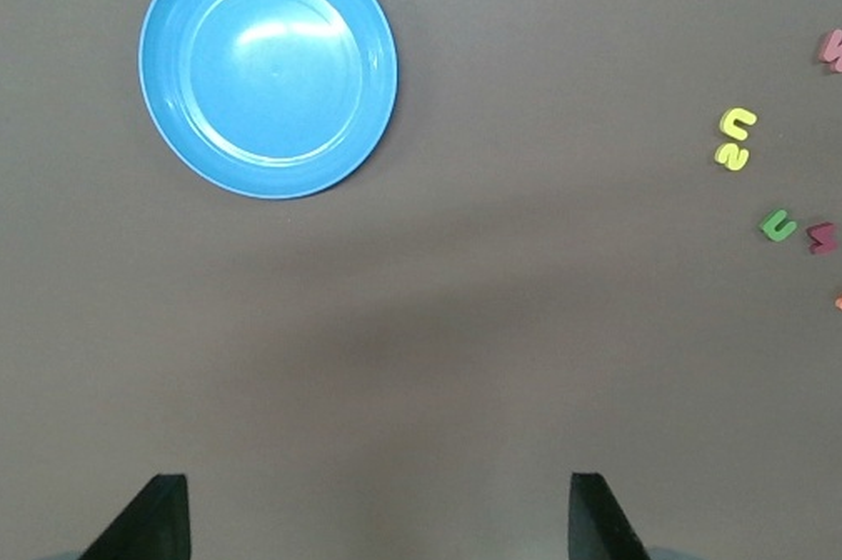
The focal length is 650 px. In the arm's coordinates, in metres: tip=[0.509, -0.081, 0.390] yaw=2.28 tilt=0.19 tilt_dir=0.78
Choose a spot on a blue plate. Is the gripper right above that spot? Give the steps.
Blue plate: pixel (267, 45)
Spot straight below the gripper: (402, 188)
Gap right in the picture ~ -0.102 m
Gap up in the picture ~ 0.118 m
Picture right, in the arm's axes = (cos(yaw), sin(yaw)) = (cos(2.28), sin(2.28)) = (-0.651, 0.759)
Picture up, in the arm's axes = (-sin(yaw), cos(yaw)) = (-0.759, -0.651)
Move = gap right * picture right + gap up * picture up = -0.102 * (-0.651, 0.759) + 0.118 * (-0.759, -0.651) = (-0.023, -0.154) m
Goal = tip + move = (0.509, -0.081) + (-0.023, -0.154) = (0.486, -0.235) m
Length of the move = sqrt((-0.023)**2 + (-0.154)**2) = 0.156 m
Lined up (within 0.02 m)? 0.156 >= 0.02, so no
